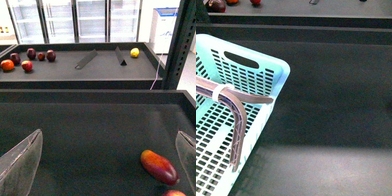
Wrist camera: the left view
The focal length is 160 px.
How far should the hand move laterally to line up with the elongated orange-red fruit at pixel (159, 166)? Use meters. Right: 0.179 m.
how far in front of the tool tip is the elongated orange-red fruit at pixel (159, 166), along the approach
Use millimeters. 236 mm.
